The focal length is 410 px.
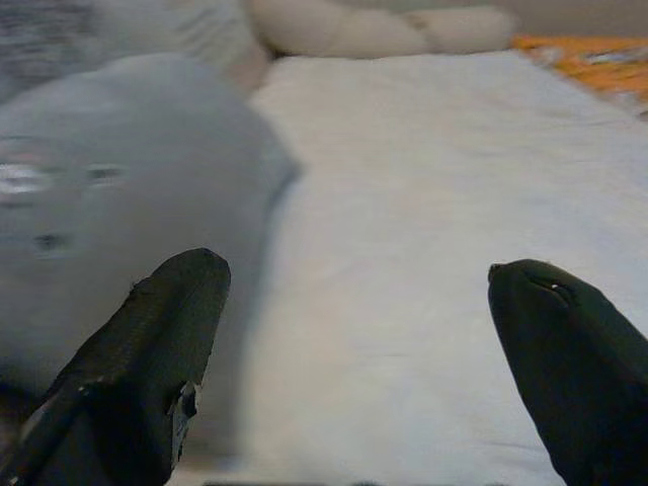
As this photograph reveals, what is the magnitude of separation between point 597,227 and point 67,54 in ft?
2.074

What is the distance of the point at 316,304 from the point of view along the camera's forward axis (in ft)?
1.313

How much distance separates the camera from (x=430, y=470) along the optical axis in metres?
0.309

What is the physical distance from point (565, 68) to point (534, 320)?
112.4 cm

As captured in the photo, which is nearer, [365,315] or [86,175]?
[86,175]

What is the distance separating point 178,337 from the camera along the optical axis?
72 millimetres

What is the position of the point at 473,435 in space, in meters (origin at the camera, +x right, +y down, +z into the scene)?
(0.110, 0.145, 0.316)

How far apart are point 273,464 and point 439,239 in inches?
11.51

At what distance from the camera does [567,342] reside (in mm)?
72

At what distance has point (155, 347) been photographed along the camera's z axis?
64 mm

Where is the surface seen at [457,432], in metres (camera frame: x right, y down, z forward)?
(0.098, 0.143, 0.318)

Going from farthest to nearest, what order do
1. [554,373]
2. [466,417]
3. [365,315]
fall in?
[365,315] > [466,417] > [554,373]

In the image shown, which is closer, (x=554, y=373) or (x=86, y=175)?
(x=554, y=373)

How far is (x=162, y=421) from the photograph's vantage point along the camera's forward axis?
0.067 meters

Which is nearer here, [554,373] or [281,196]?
[554,373]

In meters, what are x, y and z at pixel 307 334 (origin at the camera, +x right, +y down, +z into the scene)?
(-0.019, 0.080, 0.374)

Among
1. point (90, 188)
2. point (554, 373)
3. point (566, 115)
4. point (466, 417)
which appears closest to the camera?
point (554, 373)

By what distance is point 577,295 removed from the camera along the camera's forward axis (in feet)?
0.248

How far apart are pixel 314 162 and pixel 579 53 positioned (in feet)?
2.903

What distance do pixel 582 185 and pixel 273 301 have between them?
0.456 metres

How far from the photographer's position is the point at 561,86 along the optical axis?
0.892m

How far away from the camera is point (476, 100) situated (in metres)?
0.853

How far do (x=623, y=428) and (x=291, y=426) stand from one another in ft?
0.964
